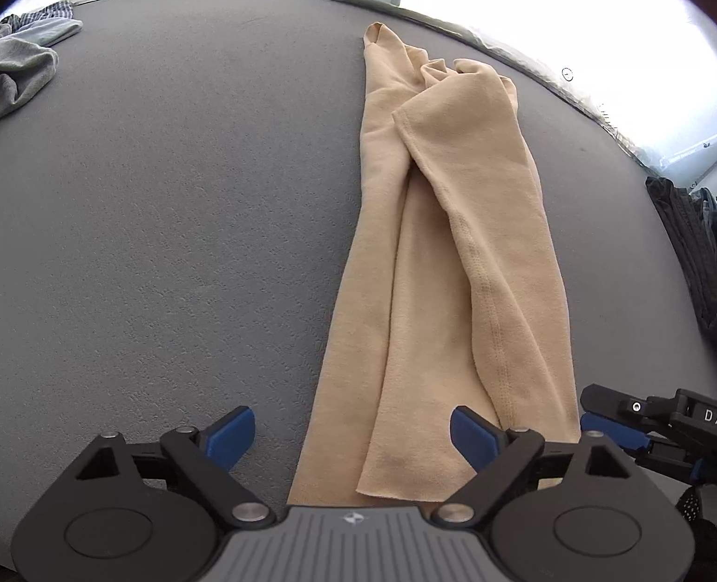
the beige garment at column 450, row 250 z-depth	208 millimetres.
estimated depth of the surface at column 429, row 357	177 millimetres.
depth at the surface at column 585, row 168	411 millimetres.
how much farther the surface at column 233, row 130 is than the grey table at column 167, row 246	52 millimetres.
distance camera to the surface at column 463, row 200	220 millimetres.
the grey table at column 167, row 246 → the beige garment at column 450, row 250 length	169 millimetres.
front-most of the surface at column 603, row 369, the surface at column 294, row 288	The surface at column 294, row 288.
the surface at column 481, row 261 distance from lens	192 millimetres.
